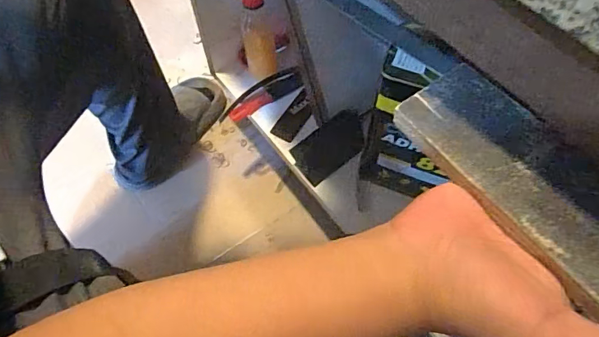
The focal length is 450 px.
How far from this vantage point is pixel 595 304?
0.698 ft

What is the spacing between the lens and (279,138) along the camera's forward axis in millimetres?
719

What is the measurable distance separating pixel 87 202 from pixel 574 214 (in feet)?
2.592

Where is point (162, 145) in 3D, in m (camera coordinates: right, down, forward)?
(-0.263, -0.045, 0.853)

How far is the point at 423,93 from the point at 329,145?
401 mm

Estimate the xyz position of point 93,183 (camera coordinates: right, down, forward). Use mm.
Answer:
(-382, 27, 828)

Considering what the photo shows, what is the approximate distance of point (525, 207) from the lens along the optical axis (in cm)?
24.0

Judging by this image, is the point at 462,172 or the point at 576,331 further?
the point at 462,172

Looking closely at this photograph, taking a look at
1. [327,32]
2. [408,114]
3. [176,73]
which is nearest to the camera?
[408,114]

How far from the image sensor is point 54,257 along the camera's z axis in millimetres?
331

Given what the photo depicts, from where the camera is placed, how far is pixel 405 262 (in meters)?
0.234

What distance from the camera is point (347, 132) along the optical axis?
680mm

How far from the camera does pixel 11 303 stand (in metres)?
0.301

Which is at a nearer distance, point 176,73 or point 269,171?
point 269,171

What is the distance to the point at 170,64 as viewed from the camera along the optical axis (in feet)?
3.347

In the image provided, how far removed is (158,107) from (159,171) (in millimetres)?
126

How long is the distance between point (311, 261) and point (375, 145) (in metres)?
0.415

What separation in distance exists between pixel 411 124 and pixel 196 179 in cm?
65.8

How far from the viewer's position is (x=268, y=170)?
86.9 cm

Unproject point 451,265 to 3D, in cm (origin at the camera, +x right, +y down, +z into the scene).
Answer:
(7.6, 4.8, 22.5)

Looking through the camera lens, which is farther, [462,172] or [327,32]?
[327,32]

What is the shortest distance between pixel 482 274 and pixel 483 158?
7.2 cm

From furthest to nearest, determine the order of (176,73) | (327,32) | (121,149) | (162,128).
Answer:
(176,73) → (162,128) → (121,149) → (327,32)
